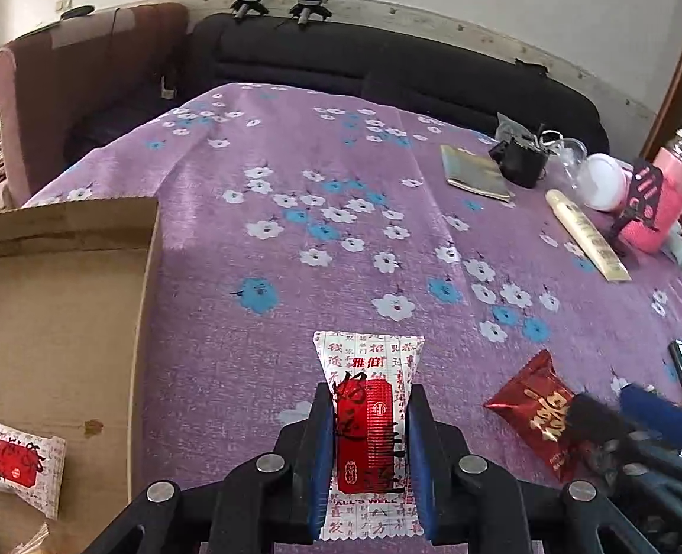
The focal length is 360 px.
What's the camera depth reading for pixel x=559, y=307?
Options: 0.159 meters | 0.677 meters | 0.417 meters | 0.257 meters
0.257 meters
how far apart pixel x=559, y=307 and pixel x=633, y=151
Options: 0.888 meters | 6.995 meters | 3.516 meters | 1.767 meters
1.767 meters
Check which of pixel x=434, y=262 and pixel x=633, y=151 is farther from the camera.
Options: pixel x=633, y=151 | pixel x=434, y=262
pixel x=633, y=151
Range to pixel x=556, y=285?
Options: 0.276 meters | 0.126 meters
0.276 meters
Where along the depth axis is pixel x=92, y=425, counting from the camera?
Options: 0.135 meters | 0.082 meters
0.135 meters
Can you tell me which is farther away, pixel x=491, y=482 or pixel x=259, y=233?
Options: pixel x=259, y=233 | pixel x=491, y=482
pixel x=259, y=233
